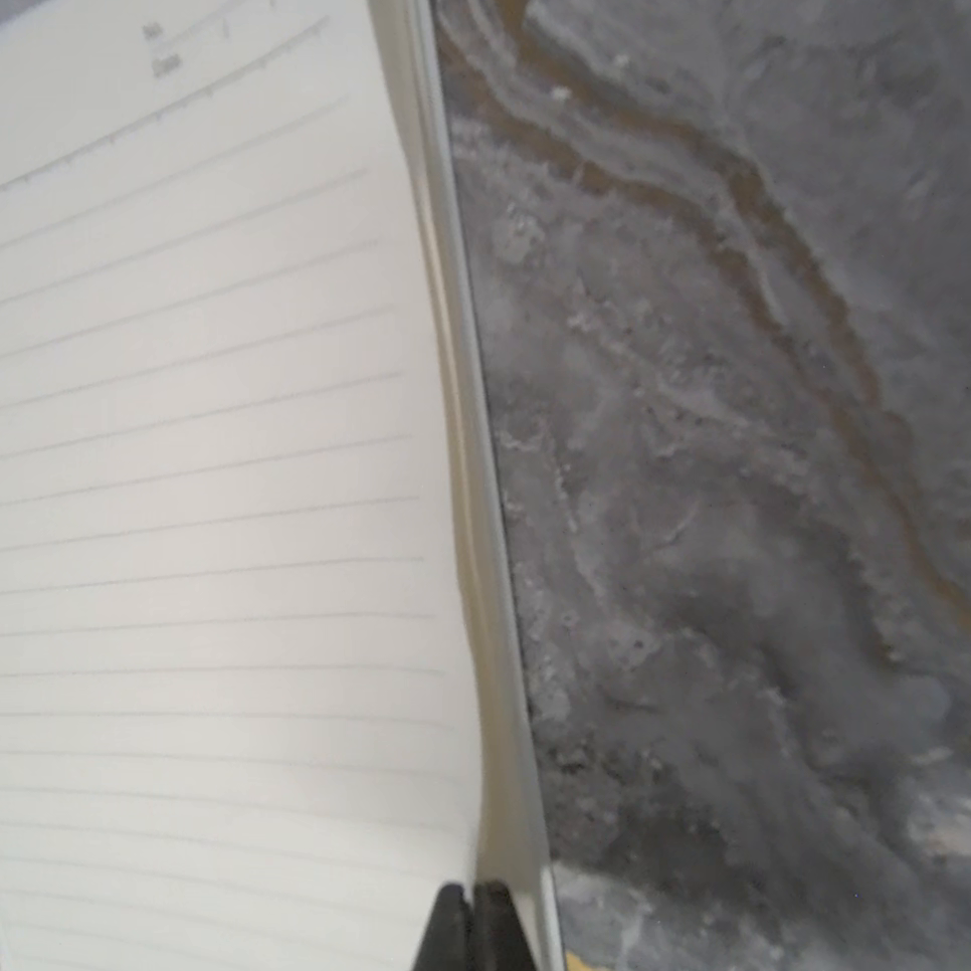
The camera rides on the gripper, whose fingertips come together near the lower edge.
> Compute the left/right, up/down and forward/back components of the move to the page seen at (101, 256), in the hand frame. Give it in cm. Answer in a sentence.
For the tool tip to get to the page seen at (101, 256), move it 6.3 cm to the left, 7.7 cm up and 5.5 cm forward.
